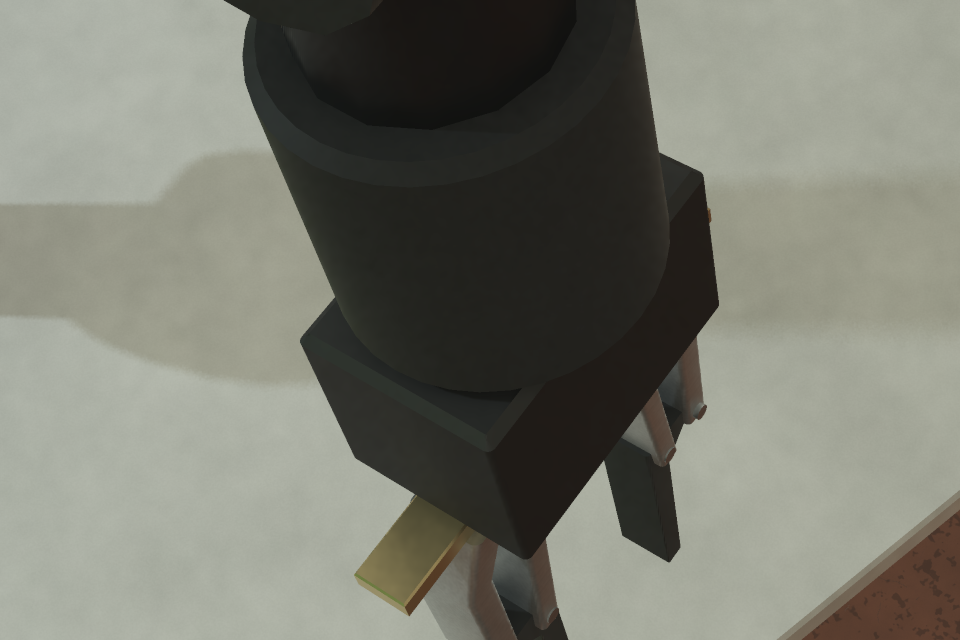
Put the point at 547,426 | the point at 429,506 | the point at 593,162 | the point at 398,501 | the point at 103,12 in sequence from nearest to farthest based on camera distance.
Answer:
1. the point at 593,162
2. the point at 547,426
3. the point at 429,506
4. the point at 398,501
5. the point at 103,12

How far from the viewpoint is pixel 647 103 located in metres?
0.349

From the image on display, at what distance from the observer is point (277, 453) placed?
784 mm

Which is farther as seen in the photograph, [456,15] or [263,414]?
[263,414]

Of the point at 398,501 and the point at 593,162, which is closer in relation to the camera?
the point at 593,162

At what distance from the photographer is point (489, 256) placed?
33.7 cm

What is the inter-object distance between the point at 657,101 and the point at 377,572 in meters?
0.471

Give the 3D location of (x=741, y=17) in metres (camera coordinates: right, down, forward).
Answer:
(0.119, -0.138, 0.877)

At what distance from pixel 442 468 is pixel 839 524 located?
0.395 m

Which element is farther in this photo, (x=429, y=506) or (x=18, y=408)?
(x=18, y=408)

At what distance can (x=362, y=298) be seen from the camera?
0.362m

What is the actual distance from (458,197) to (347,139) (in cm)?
2.1

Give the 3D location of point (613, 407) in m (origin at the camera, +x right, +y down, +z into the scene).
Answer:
(0.029, 0.019, 0.417)

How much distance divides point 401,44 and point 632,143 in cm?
5.7

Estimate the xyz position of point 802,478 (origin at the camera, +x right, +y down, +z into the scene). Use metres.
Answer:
(0.130, 0.064, 0.773)

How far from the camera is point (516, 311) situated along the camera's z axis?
353 millimetres

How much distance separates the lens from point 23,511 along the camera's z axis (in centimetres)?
77.6

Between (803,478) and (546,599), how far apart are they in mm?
319

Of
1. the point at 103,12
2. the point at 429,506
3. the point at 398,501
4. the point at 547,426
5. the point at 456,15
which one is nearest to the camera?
the point at 456,15

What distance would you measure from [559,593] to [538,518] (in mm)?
350

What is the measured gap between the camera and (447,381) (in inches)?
14.77

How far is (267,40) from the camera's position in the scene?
13.32 inches

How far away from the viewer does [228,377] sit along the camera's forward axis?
0.801m
